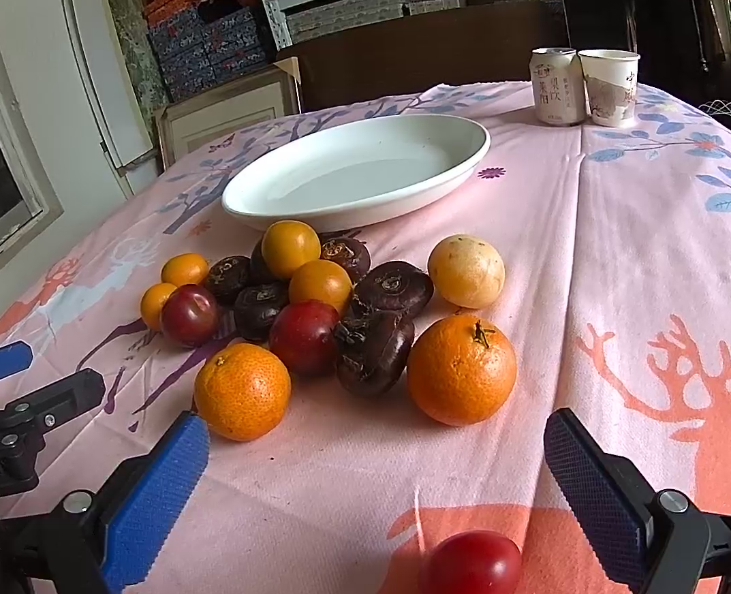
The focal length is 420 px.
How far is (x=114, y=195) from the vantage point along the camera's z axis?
137.2 cm

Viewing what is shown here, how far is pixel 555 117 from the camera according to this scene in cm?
42.3

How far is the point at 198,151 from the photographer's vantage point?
0.770 m

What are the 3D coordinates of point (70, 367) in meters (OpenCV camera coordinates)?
(-0.248, 0.059, 0.285)

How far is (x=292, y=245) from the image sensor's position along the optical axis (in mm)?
249

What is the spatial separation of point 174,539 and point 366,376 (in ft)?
0.374

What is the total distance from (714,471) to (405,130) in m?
0.448

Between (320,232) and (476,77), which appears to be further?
(476,77)

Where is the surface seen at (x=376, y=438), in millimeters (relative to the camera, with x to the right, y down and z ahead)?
(4, 61, 174)

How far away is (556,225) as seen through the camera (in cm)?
26.7

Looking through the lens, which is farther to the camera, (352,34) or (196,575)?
(352,34)

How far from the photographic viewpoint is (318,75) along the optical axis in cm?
124.8

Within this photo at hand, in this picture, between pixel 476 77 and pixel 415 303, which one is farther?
pixel 476 77

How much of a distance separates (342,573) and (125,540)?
89 mm

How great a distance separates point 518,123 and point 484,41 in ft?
2.648

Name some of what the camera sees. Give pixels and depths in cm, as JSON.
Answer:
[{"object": "paper cup", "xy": [608, 88], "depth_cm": 36.2}, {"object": "white oval dish", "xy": [443, 179], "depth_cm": 28.8}, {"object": "small red cherry tomato", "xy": [469, 573], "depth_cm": 9.7}, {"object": "drink can", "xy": [553, 85], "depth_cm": 39.9}, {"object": "pink deer-print tablecloth", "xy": [682, 240], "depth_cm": 21.0}]

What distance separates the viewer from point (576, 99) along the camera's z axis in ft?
1.317

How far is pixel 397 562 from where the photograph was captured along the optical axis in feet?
0.414
